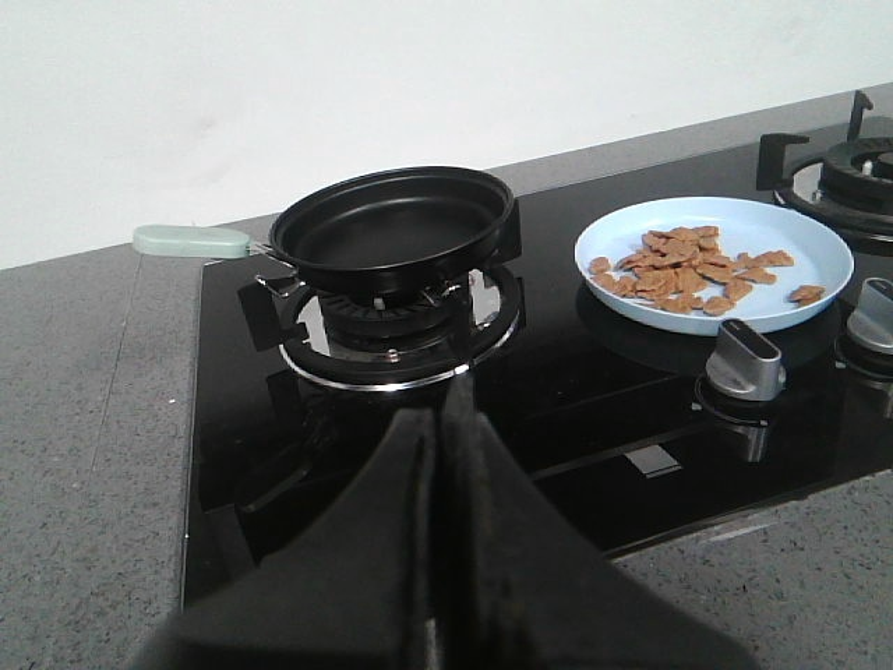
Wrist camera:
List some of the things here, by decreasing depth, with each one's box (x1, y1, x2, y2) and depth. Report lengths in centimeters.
- brown food piece: [664, 226, 699, 243], 54.0 cm
- brown food piece: [642, 232, 667, 251], 53.6 cm
- brown food piece: [589, 257, 611, 275], 52.4 cm
- brown food piece: [698, 236, 720, 253], 52.4 cm
- brown food piece: [615, 251, 650, 269], 52.2 cm
- black frying pan: [269, 166, 518, 296], 51.6 cm
- brown food piece: [661, 239, 699, 258], 51.5 cm
- brown food piece: [590, 272, 618, 293], 50.6 cm
- brown food piece: [752, 250, 794, 267], 50.6 cm
- light blue plate: [575, 197, 854, 336], 49.2 cm
- brown food piece: [735, 267, 777, 285], 48.8 cm
- brown food piece: [695, 264, 734, 283], 48.7 cm
- brown food piece: [636, 269, 677, 299], 48.7 cm
- brown food piece: [675, 267, 709, 293], 48.7 cm
- brown food piece: [723, 278, 753, 303], 47.4 cm
- brown food piece: [703, 296, 735, 315], 46.2 cm
- brown food piece: [788, 285, 825, 307], 45.7 cm
- black gas stove: [184, 124, 893, 603], 39.2 cm

